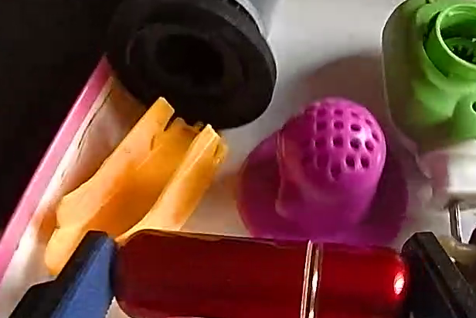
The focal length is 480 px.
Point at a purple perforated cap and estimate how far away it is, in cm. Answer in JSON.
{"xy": [323, 178], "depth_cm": 12.3}
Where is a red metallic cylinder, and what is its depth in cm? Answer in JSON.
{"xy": [259, 290], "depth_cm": 9.8}
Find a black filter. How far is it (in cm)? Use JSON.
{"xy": [185, 42], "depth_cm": 15.6}
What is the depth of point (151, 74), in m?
0.161
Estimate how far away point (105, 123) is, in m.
0.161
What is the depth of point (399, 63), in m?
0.154
